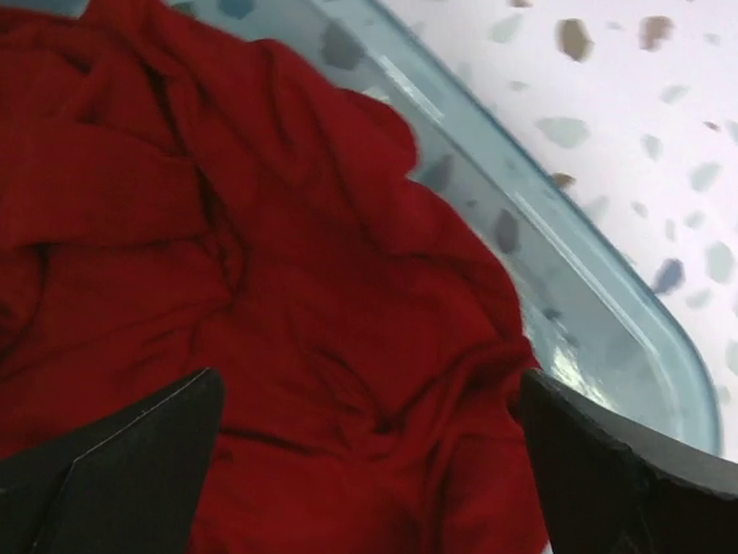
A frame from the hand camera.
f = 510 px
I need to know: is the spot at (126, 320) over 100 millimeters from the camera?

Yes

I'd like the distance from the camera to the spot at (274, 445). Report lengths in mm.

I'd say 234 millimeters.

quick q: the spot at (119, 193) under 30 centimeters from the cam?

Yes

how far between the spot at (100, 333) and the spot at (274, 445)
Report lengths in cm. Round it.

Around 9 centimeters, point to point.

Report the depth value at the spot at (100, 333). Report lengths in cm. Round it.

Depth: 22 centimeters.

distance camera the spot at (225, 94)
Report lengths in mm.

Estimated at 182 millimeters.

